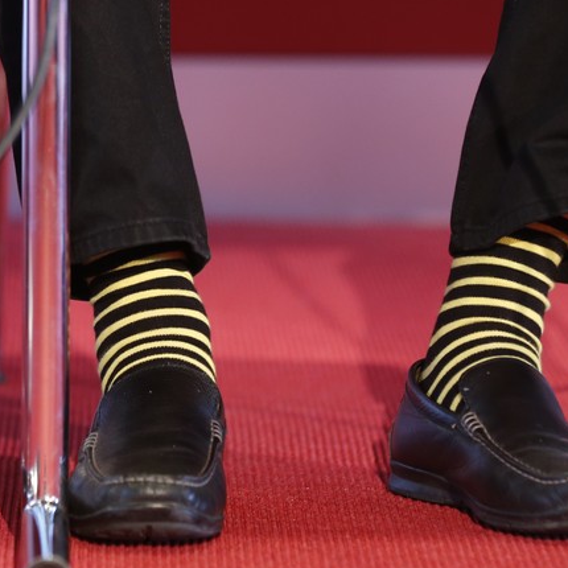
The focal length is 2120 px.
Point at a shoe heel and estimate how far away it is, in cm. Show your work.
Pixel: (419, 485)
Edge pixels: (389, 474), (459, 502)
Size in pixels = sqrt((459 - 389)**2 + (502 - 474)**2) = 75 px
Actual size ~ 5.2 cm
Depth = focal length * actual size / size in pixels = 2120 * 5.2 / 75 = 147.0 cm
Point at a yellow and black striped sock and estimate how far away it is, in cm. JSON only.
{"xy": [494, 307], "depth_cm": 148.0}
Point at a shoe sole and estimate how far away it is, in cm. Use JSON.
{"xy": [509, 522], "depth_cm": 137.4}
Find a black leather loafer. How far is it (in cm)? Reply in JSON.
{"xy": [509, 457], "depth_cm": 138.1}
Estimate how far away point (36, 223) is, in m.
1.301
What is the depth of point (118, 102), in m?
1.397
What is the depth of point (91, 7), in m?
1.381
